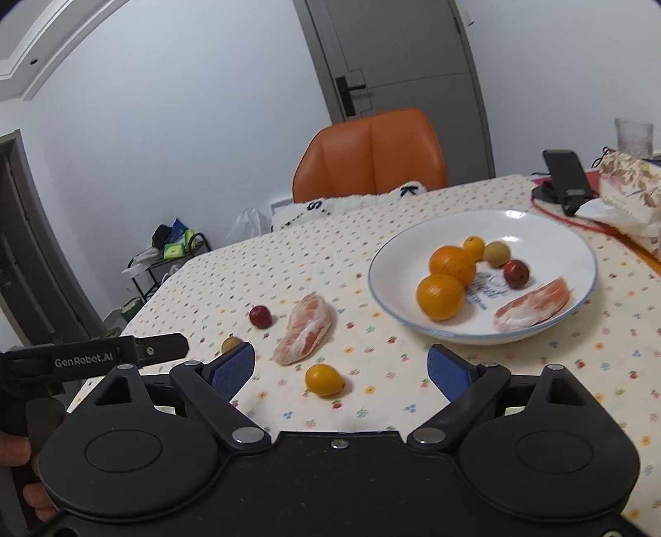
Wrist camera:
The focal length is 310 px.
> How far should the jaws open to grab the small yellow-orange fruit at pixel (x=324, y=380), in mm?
Around 31 mm, I'd say.
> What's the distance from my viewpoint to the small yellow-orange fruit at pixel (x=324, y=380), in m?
About 0.209 m.
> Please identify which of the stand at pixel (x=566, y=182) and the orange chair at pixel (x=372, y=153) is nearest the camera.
The stand.
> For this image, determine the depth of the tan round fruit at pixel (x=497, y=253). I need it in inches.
Roughly 10.6 in.
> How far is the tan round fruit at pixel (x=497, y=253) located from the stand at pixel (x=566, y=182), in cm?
My estimate is 21.5 cm.
